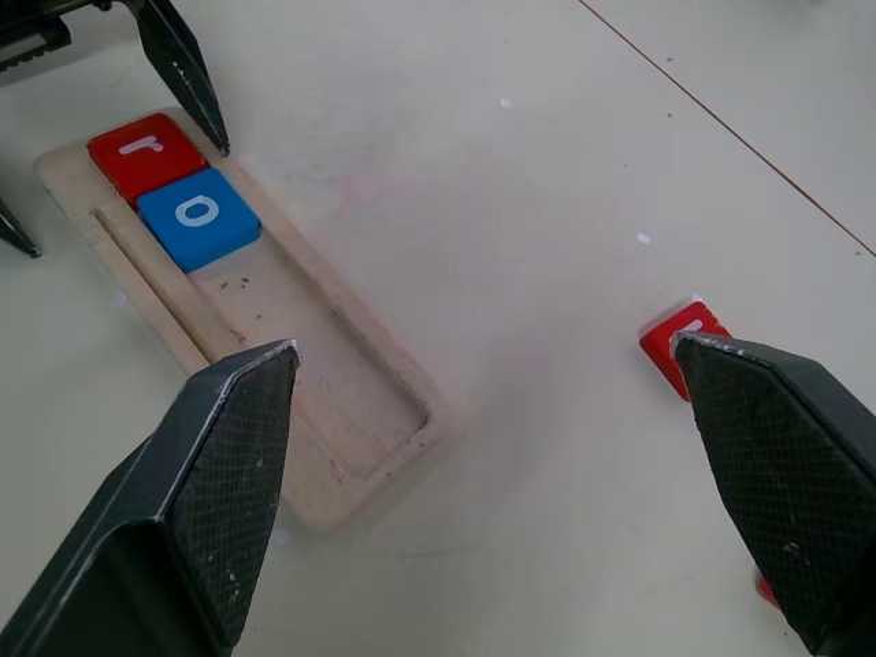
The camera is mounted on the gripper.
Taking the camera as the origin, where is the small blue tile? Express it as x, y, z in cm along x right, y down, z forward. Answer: (-8.4, -4.0, 19.1)
